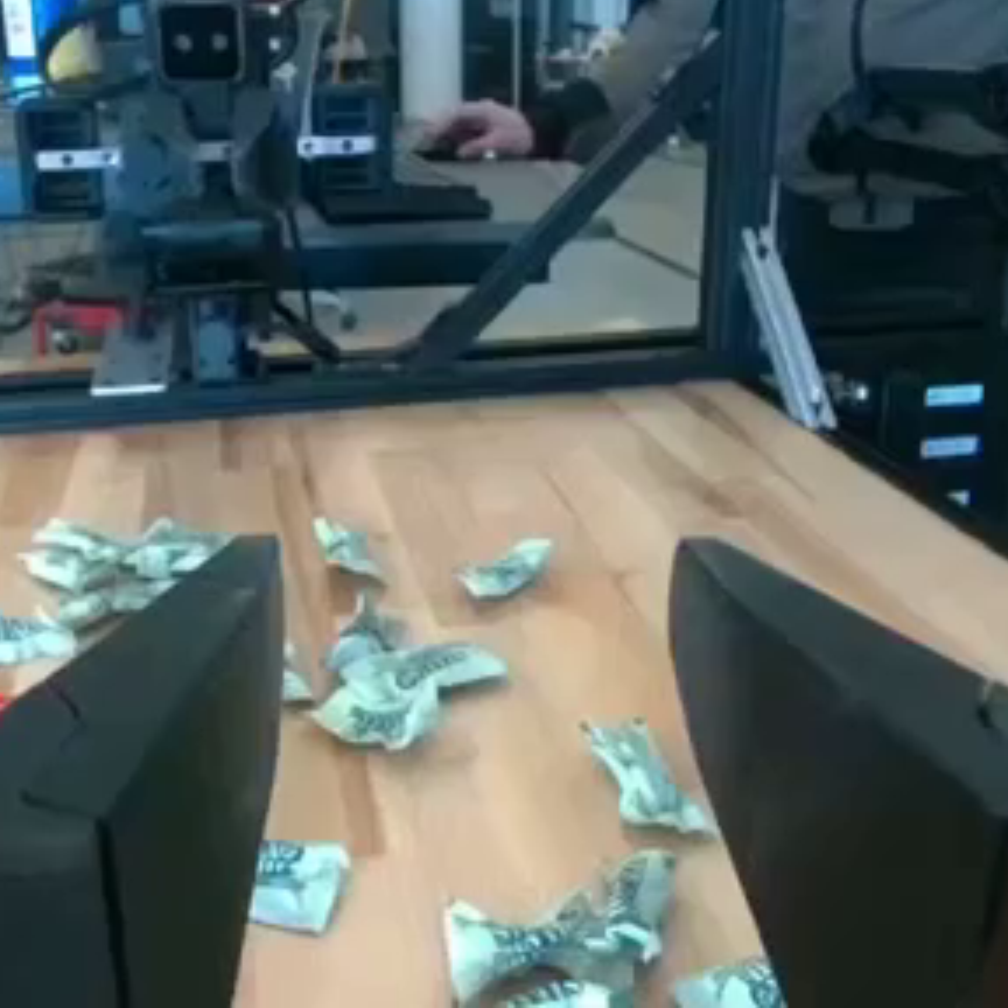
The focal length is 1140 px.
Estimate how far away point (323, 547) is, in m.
0.449
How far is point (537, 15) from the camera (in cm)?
322.5
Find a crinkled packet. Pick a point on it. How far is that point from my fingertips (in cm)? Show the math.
Where the fingertips would meet: pixel (482, 586), depth ~ 11.0 cm
Crinkled packet: pixel (316, 869), depth ~ 29.7 cm
Forward = object depth - fingertip depth = 29.7 - 11.0 = 18.7 cm
Right of the fingertips ~ -2.6 cm
Down from the fingertips ~ 10.7 cm
Distance = sqrt(forward**2 + right**2 + down**2) = sqrt(18.7**2 + (-2.6)**2 + 10.7**2) = 21.7 cm
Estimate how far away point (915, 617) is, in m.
0.400
